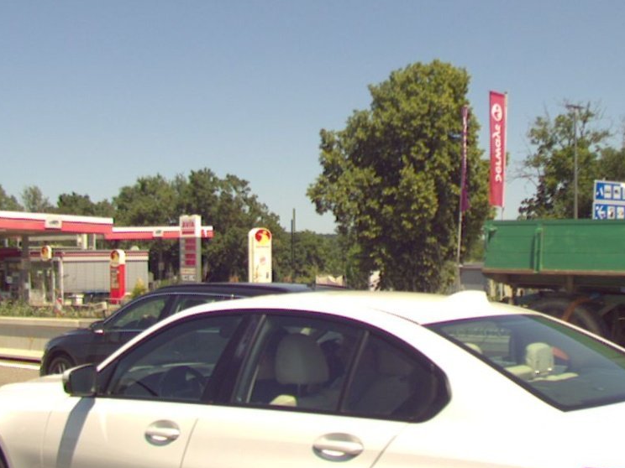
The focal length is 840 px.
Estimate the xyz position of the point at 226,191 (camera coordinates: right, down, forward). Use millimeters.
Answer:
(-8020, -3808, 78499)

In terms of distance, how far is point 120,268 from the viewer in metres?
52.5

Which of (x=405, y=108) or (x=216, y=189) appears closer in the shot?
(x=405, y=108)

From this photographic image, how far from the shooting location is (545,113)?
179ft

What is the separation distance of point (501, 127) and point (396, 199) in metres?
5.57

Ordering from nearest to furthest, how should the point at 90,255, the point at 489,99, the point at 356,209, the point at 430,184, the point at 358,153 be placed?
the point at 489,99 → the point at 430,184 → the point at 356,209 → the point at 358,153 → the point at 90,255

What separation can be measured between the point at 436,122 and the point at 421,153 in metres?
1.43

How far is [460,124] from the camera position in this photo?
3633cm

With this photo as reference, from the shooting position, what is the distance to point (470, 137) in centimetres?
3623

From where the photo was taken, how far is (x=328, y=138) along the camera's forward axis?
3748 cm

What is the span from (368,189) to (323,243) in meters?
41.4

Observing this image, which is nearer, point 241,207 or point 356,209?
point 356,209

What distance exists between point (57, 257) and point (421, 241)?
28025 mm

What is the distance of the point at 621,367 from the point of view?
8.31ft

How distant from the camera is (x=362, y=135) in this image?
1446 inches

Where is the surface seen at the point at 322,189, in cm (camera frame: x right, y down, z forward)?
(43, -187, 3657)

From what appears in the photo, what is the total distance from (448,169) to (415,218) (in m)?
3.12

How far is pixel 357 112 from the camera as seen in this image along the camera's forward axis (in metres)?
37.3

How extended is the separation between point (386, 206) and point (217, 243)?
45.0 metres

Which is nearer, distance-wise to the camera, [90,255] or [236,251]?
[90,255]

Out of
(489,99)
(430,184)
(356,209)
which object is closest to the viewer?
(489,99)

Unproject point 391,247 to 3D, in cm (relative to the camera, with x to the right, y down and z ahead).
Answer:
(333, 57, 3528)

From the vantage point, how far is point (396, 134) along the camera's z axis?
3525 centimetres
